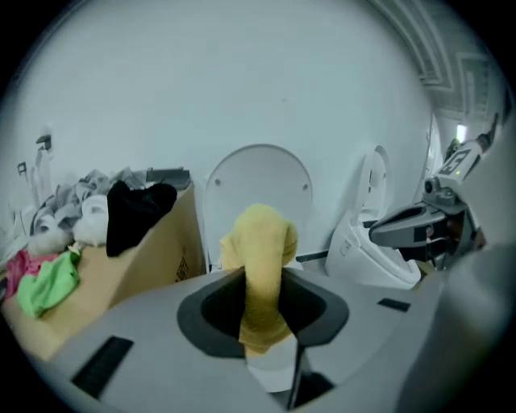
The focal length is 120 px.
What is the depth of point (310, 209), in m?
0.41
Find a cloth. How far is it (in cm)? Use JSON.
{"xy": [262, 239], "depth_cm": 10.1}
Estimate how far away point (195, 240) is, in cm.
53.0
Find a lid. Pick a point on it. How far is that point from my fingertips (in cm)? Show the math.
Where the fingertips would meet: pixel (266, 262), depth ≈ 11.0 cm
Lid: pixel (255, 174), depth ≈ 33.3 cm
Forward = object depth − fingertip depth = 33.3 − 11.0 = 22.3 cm
Right of the fingertips ≈ -1.7 cm
Down from the fingertips ≈ -14.4 cm
Total distance = √(forward² + right² + down²) = √(22.3² + (-1.7)² + (-14.4)²) = 26.6 cm
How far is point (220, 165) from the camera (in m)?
0.30
